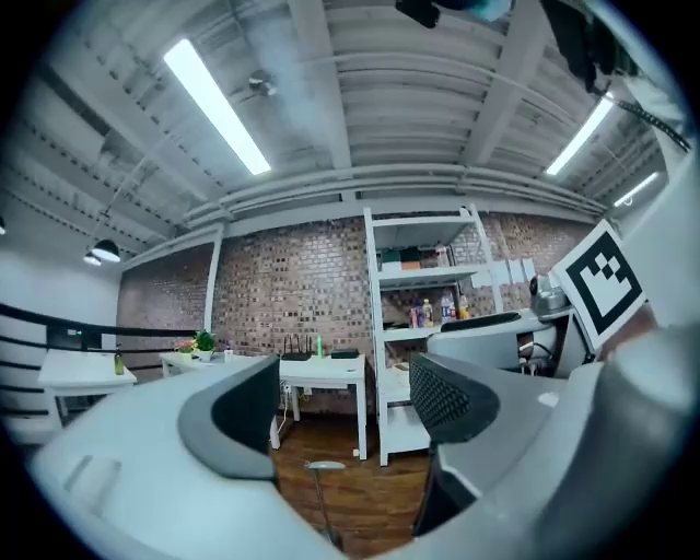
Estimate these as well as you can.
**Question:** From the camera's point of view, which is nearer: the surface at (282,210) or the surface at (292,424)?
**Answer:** surface at (292,424)

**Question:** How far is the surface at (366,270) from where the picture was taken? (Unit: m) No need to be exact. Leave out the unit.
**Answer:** 1.8

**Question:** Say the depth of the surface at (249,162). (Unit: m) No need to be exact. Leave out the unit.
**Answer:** 1.1

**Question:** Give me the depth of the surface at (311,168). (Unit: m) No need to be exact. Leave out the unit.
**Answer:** 1.9

